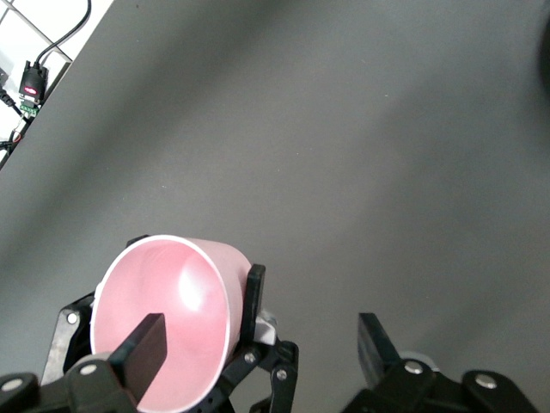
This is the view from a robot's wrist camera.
Judge whether the surface at (202, 56) lies more than 0.3 metres away from the camera.
yes
If I'm looking through this camera, how far away is the surface at (467, 359)? [metres] No need to be exact.
0.62 metres
Guess how far the surface at (488, 249) is from the lens. [metres] No need to be exact.
0.56 metres
The surface at (488, 249) is how far from the surface at (117, 151)? [metres] No need to be exact.
0.66 metres
What distance separates the surface at (117, 151) from the camera? [metres] No need to be exact.
0.58 metres
Give the depth of the surface at (416, 335) relative to the camera. [metres] No need to be exact.
0.62 metres
What's the straight distance from the surface at (202, 56) over to the surface at (467, 359)? [metres] No need to be exact.
0.72 metres
Depth of the surface at (48, 27) from the viewer? [metres] No need to be exact.
0.54 metres
